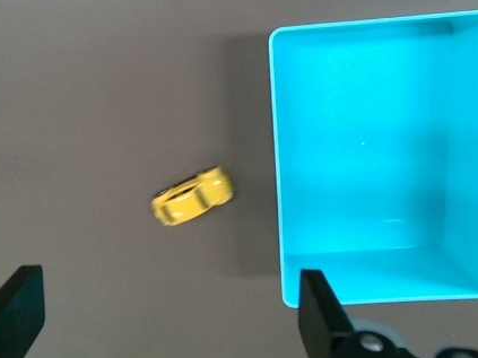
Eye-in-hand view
How much farther forward along the gripper's axis is the yellow beetle car at (207,190) than the fingertips?
Approximately 39.2 centimeters.
Is the yellow beetle car at (207,190) located at the right of the gripper, in this picture?
Yes.
